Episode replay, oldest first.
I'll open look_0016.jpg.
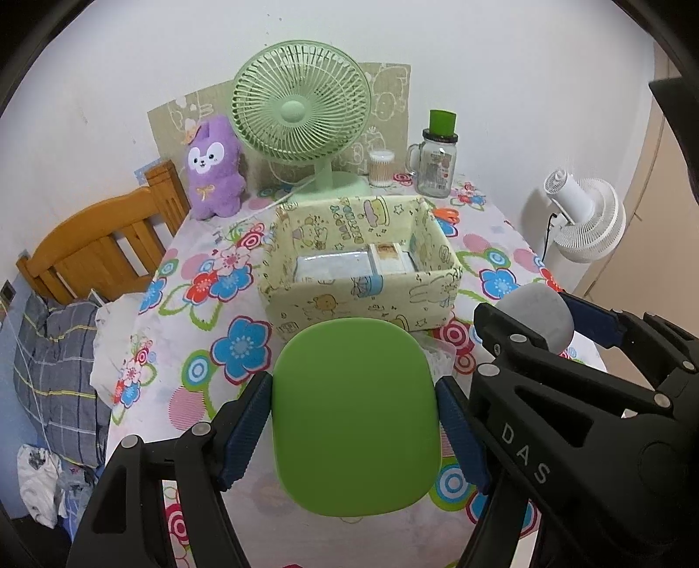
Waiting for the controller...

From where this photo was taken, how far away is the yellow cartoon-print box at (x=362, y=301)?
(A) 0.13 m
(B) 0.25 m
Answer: (B)
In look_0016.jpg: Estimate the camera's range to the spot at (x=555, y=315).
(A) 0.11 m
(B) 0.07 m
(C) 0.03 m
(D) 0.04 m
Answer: (A)
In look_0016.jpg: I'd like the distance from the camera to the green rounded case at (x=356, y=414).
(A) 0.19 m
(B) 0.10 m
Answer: (B)
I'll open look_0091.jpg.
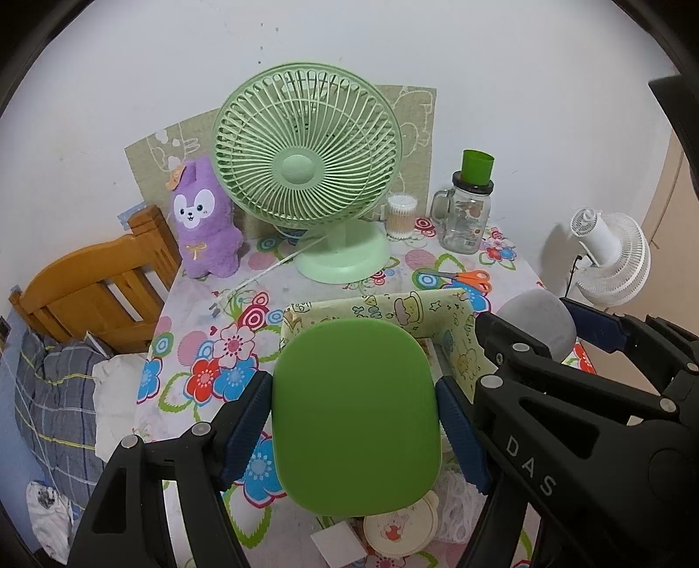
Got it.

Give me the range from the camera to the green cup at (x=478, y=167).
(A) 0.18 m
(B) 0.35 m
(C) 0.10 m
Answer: (B)
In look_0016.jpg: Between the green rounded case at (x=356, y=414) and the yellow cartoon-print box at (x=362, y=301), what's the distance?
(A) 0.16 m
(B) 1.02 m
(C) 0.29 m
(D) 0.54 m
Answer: (A)
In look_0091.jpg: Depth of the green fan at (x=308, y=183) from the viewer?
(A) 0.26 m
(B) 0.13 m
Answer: (A)
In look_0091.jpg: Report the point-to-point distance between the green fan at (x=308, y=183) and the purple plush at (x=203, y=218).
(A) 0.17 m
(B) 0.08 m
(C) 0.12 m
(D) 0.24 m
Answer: (D)
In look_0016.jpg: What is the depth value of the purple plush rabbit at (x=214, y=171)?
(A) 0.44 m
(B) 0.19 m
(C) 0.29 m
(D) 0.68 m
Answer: (A)
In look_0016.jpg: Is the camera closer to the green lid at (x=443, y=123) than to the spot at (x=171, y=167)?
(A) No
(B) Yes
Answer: (B)
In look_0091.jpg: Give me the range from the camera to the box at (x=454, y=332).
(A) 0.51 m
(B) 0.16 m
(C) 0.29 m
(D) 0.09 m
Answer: (C)
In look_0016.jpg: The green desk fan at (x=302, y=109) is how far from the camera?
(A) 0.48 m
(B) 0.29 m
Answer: (B)
